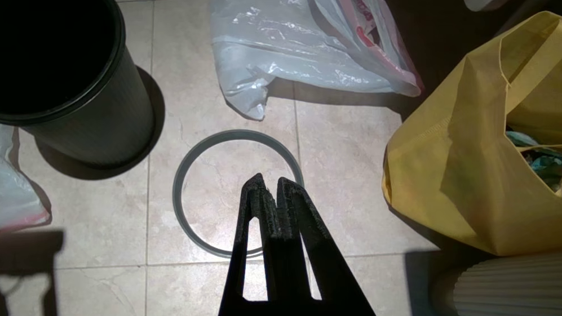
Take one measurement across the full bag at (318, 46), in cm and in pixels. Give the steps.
Physical size: about 36.4 cm
Opposite edges: (215, 62), (400, 34)
Size in pixels = sqrt((400 - 215)^2 + (62 - 34)^2) = 187 px
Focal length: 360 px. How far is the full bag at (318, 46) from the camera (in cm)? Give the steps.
Distance = focal length * physical size / size in pixels = 360 * 36.4 / 187 = 70.1 cm
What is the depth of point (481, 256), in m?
0.67
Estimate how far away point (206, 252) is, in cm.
69.2
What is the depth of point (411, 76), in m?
0.66
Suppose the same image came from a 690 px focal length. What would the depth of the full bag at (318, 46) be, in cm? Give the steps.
Distance = focal length * physical size / size in pixels = 690 * 36.4 / 187 = 134.3 cm
